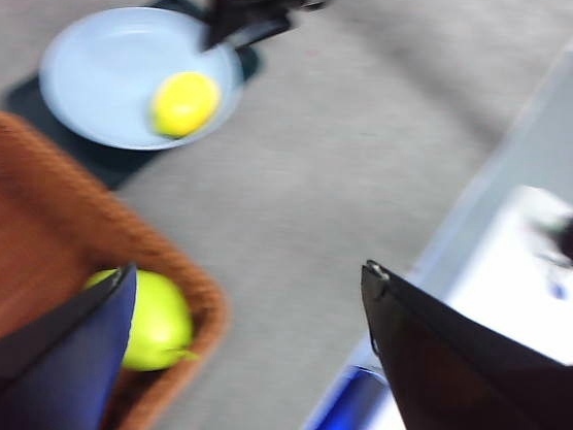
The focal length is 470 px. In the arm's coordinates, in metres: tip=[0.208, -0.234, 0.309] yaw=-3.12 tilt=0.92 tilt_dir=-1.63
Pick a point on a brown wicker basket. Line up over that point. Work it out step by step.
Brown wicker basket: pixel (12, 218)
Spot straight below the gripper: (216, 411)
Gap right in the image ≈ -0.195 m
Gap up in the image ≈ 0.159 m
Image right, in the arm's axes = (cos(yaw), sin(yaw)) = (cos(-3.12), sin(-3.12)) = (-1.000, -0.022)
Image up, in the arm's axes = (-sin(yaw), cos(yaw)) = (0.022, -1.000)
Move = gap right × image right + gap up × image up = -0.195 × (-1.000, -0.022) + 0.159 × (0.022, -1.000) = (0.198, -0.155) m
Target = tip + move = (0.208, -0.234) + (0.198, -0.155) = (0.406, -0.389) m
Distance to move = √(0.198² + (-0.155)²) = 0.251 m
Lined up before moving (within 0.02 m)? 0.251 ≥ 0.02, so no
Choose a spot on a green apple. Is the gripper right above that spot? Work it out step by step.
Green apple: pixel (162, 326)
Spot straight below the gripper: (216, 411)
Gap right in the image ≈ -0.043 m
Gap up in the image ≈ 0.045 m
Image right, in the arm's axes = (cos(yaw), sin(yaw)) = (cos(-3.12), sin(-3.12)) = (-1.000, -0.022)
Image up, in the arm's axes = (-sin(yaw), cos(yaw)) = (0.022, -1.000)
Move = gap right × image right + gap up × image up = -0.043 × (-1.000, -0.022) + 0.045 × (0.022, -1.000) = (0.044, -0.044) m
Target = tip + move = (0.208, -0.234) + (0.044, -0.044) = (0.252, -0.278) m
Distance to move = √(0.044² + (-0.044)²) = 0.062 m
Lined up (within 0.02 m)? 0.062 ≥ 0.02, so no
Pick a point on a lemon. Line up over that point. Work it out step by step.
Lemon: pixel (187, 99)
Spot straight below the gripper: (216, 411)
Gap right in the image ≈ -0.041 m
Gap up in the image ≈ 0.273 m
Image right, in the arm's axes = (cos(yaw), sin(yaw)) = (cos(-3.12), sin(-3.12)) = (-1.000, -0.022)
Image up, in the arm's axes = (-sin(yaw), cos(yaw)) = (0.022, -1.000)
Move = gap right × image right + gap up × image up = -0.041 × (-1.000, -0.022) + 0.273 × (0.022, -1.000) = (0.047, -0.272) m
Target = tip + move = (0.208, -0.234) + (0.047, -0.272) = (0.255, -0.506) m
Distance to move = √(0.047² + (-0.272)²) = 0.276 m
Lined up before moving (within 0.02 m)? 0.276 ≥ 0.02, so no
